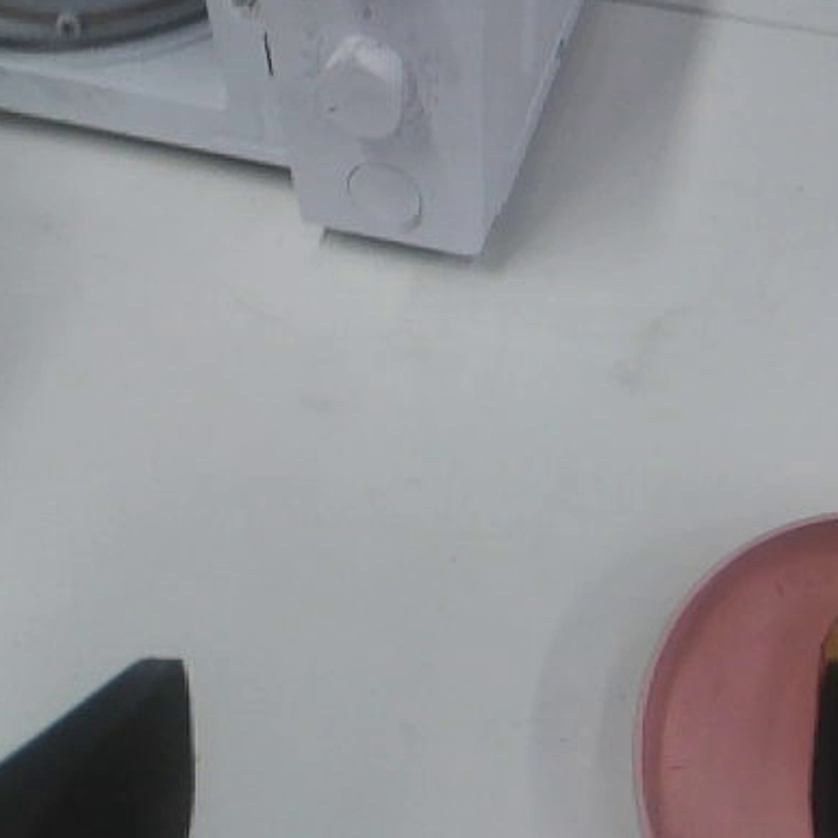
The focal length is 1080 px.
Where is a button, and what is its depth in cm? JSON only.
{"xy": [385, 189], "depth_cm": 49.9}
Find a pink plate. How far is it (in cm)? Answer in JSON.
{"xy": [728, 710], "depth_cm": 39.8}
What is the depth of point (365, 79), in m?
0.431
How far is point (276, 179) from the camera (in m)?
0.572
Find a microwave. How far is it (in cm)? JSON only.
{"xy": [389, 85], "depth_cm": 43.1}
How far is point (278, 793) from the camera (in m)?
0.387
